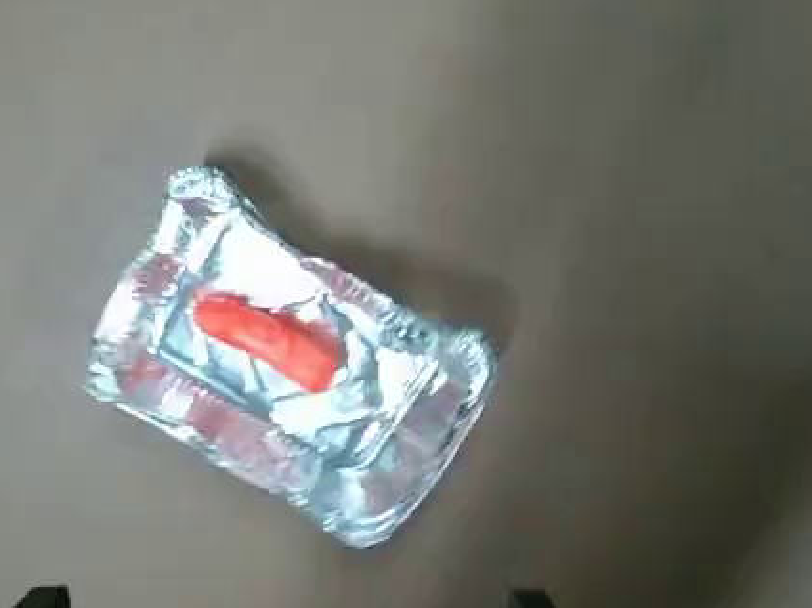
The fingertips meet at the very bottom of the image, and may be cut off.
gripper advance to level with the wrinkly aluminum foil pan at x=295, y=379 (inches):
12.1
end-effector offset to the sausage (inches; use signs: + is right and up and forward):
(-1.4, +1.1, +11.9)
